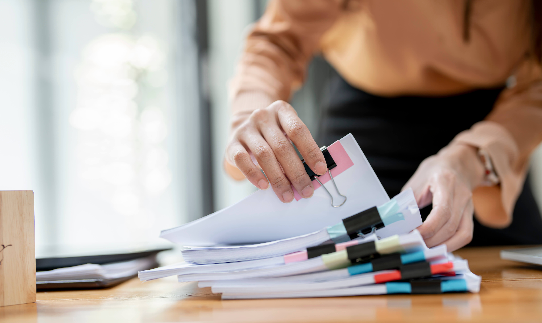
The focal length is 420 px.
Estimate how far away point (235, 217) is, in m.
0.402
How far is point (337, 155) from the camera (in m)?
0.405
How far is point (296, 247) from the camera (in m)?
0.373
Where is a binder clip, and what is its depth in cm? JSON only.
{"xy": [329, 167], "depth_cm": 40.7}
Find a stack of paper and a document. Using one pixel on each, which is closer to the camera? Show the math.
Stack of paper: pixel (323, 248), depth ~ 35.9 cm
Document: pixel (299, 211), depth ~ 41.2 cm
Depths: 35.9 < 41.2
Closer to the camera: stack of paper
